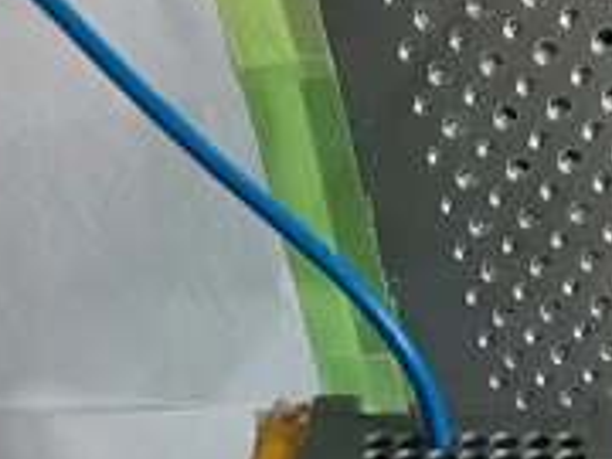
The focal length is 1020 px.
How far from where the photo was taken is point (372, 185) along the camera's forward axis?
0.40 meters

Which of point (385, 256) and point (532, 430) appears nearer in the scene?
point (532, 430)

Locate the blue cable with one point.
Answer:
(239, 181)

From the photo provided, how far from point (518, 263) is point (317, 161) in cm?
8.8

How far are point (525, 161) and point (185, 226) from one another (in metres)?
0.16

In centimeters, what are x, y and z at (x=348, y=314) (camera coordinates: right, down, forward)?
(1.8, 3.6, 43.2)

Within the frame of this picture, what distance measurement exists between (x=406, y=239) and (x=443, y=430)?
0.966 ft

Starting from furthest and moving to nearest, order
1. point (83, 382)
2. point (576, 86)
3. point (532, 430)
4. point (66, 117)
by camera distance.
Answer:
point (83, 382), point (66, 117), point (576, 86), point (532, 430)

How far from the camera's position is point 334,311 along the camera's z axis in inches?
17.11

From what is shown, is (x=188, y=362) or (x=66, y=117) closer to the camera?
(x=66, y=117)

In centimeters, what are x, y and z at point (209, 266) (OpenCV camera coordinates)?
(-4.2, 1.7, 45.8)

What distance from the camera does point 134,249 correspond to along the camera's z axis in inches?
18.77

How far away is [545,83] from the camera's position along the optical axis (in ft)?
1.17

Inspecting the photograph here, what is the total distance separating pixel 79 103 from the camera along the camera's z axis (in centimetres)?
45.1

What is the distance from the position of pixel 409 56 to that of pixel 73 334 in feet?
0.79

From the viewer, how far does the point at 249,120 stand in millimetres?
414

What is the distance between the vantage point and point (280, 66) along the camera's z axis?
0.40m

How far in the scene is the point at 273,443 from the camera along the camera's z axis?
0.12 metres

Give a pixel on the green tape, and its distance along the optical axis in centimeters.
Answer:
[297,93], 39.8 centimeters
